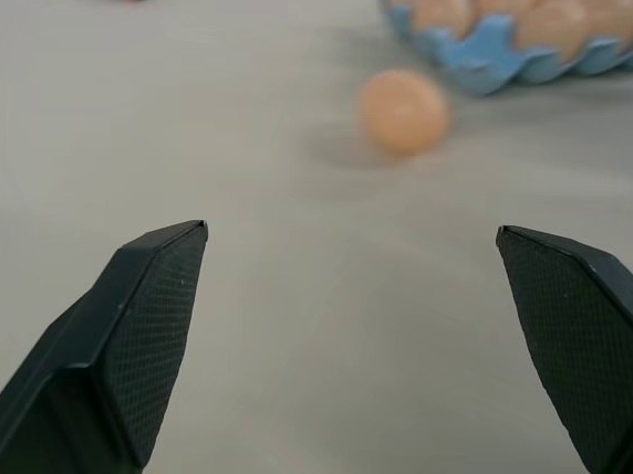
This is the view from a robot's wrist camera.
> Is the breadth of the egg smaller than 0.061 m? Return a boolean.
True
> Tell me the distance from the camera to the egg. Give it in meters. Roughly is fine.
0.21 m
